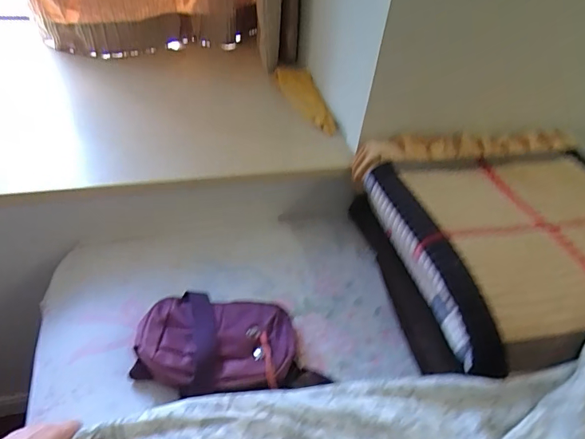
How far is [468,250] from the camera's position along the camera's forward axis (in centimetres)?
66.1

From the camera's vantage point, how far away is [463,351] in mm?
611

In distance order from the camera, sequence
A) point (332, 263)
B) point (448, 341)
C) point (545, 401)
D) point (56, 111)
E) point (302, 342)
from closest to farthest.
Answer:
point (545, 401) → point (448, 341) → point (302, 342) → point (332, 263) → point (56, 111)

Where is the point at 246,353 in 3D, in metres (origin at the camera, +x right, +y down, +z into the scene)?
(-0.067, 0.193, 0.654)

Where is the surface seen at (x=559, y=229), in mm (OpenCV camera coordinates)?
(426, 16, 722)

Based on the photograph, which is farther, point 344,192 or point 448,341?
point 344,192

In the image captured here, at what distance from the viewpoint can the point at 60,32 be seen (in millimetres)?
1105

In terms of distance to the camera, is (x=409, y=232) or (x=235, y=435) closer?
(x=235, y=435)

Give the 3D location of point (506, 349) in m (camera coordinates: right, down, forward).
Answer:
(0.270, 0.164, 0.571)

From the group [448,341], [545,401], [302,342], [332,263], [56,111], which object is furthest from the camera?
[56,111]

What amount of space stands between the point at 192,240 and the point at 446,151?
53.1 cm

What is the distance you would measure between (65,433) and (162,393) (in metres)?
0.12

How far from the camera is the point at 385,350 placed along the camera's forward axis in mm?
724

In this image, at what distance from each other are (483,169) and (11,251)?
34.42 inches

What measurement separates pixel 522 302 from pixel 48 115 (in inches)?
45.35

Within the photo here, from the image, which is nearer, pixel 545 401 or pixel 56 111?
pixel 545 401

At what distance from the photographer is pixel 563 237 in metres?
0.71

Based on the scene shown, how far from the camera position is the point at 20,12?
1109mm

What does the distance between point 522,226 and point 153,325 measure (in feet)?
1.94

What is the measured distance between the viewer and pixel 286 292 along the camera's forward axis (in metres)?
0.79

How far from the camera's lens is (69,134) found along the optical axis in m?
1.18

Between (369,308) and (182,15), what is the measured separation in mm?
972

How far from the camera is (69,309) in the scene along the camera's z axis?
0.74 meters
